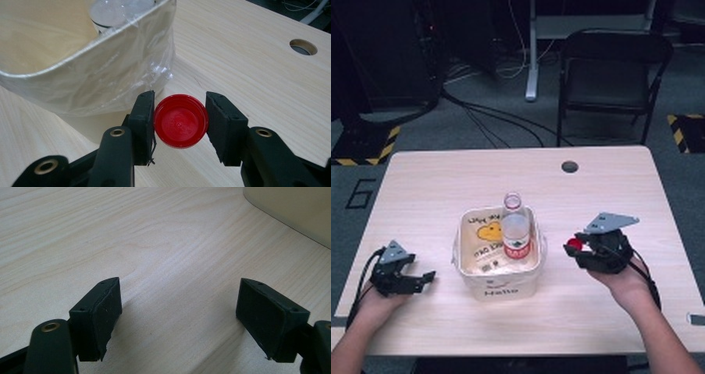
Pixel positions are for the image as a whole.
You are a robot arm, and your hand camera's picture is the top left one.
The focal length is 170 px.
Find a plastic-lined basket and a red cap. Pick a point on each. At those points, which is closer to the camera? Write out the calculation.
Plastic-lined basket: at (97, 78), depth ≈ 12.9 cm
Red cap: at (180, 121), depth ≈ 9.4 cm
Compare the depths: 9.4 < 12.9
Answer: red cap
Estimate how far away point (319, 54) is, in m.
0.321
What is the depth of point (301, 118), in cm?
24.2
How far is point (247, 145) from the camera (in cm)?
7.0
